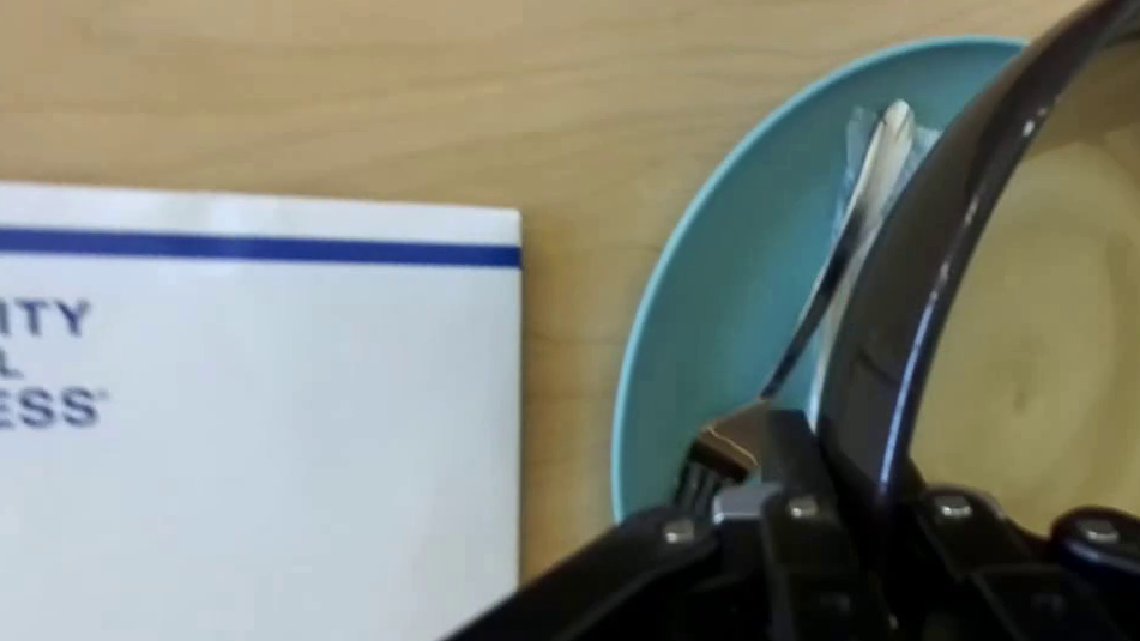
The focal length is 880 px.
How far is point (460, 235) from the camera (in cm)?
24.1
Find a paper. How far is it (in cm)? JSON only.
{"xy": [212, 515], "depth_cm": 22.9}
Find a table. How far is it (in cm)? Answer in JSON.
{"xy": [248, 73], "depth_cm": 21.9}
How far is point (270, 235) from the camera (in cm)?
22.5
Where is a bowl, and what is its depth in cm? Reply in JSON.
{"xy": [1113, 298], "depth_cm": 21.8}
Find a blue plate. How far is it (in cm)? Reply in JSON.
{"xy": [706, 310], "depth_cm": 26.3}
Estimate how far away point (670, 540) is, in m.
0.118
